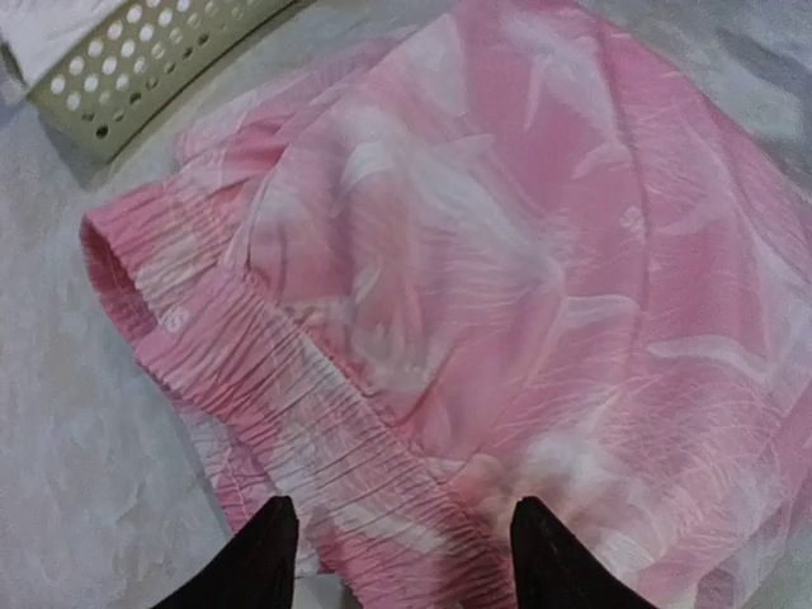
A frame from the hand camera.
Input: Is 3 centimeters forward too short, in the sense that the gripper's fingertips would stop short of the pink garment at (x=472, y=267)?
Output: Yes
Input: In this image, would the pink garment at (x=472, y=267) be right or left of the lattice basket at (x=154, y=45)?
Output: Right
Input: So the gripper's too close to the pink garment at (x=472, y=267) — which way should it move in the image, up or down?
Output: Down
